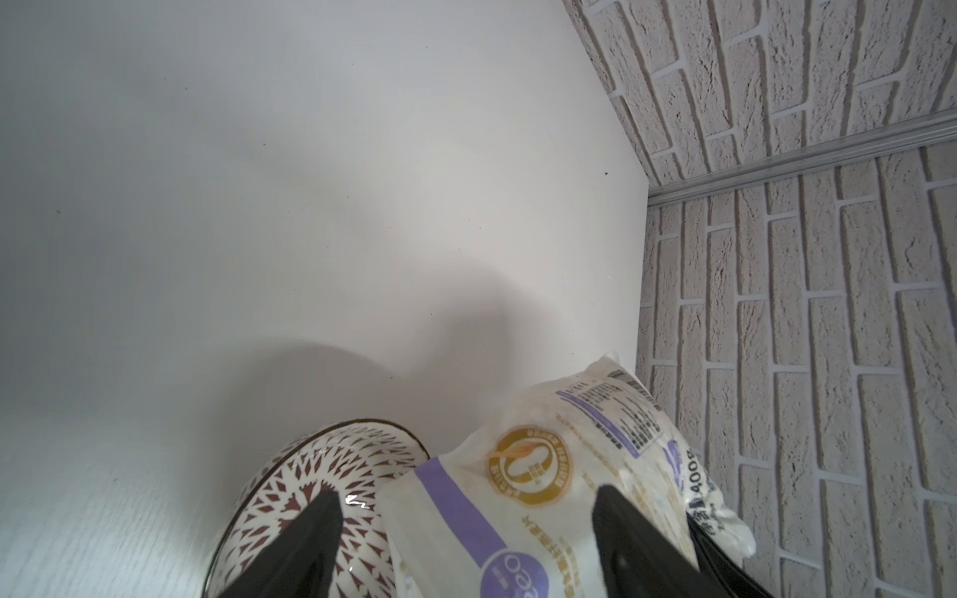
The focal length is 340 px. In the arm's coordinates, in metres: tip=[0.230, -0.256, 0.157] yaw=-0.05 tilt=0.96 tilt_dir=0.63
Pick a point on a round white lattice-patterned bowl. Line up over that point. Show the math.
Round white lattice-patterned bowl: pixel (360, 453)
Where the gripper would land: (328, 433)
Gap right in the image ≈ 0.026 m
Gap up in the image ≈ -0.019 m
Image right, in the arm's axes = (cos(yaw), sin(yaw)) = (cos(-0.05), sin(-0.05)) = (0.999, -0.050)
Image up, in the arm's axes = (-sin(yaw), cos(yaw)) = (0.050, 0.999)
Move = gap right · image right + gap up · image up = 0.026 · (0.999, -0.050) + (-0.019) · (0.050, 0.999) = (0.025, -0.020) m
New position = tip + move = (0.230, -0.256) + (0.025, -0.020) = (0.255, -0.276) m
Distance to move = √(0.025² + (-0.020)²) = 0.032 m
Already lined up (within 0.02 m)? 0.032 ≥ 0.02, so no
